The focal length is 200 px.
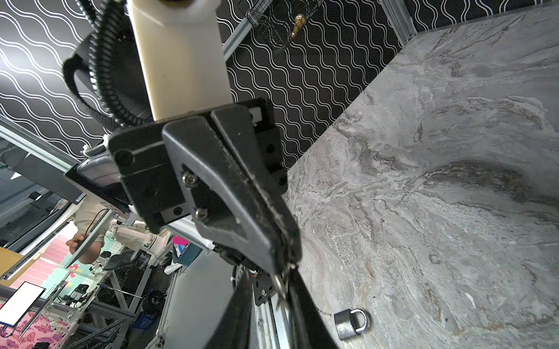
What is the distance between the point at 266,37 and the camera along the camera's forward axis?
1.944 ft

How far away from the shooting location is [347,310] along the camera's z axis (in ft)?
0.985

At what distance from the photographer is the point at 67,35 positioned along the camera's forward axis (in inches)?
19.32

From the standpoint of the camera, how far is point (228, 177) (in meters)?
0.073

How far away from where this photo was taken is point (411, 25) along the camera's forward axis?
2.071 ft

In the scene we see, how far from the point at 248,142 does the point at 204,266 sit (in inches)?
30.48

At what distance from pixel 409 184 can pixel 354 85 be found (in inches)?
18.59

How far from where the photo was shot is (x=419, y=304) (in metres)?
0.253

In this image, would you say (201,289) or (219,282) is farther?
(201,289)

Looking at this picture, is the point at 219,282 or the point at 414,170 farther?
the point at 219,282

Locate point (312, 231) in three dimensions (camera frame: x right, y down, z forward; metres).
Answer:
(0.100, 0.135, 0.457)

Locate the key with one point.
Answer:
(279, 284)

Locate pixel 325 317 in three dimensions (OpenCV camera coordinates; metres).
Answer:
(0.094, 0.234, 0.328)

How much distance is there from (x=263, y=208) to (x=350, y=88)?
30.02 inches

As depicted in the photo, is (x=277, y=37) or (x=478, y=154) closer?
(x=478, y=154)

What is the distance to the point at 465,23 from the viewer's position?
19.04 inches

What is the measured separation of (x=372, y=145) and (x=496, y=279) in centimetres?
30.7

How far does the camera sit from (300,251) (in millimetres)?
62
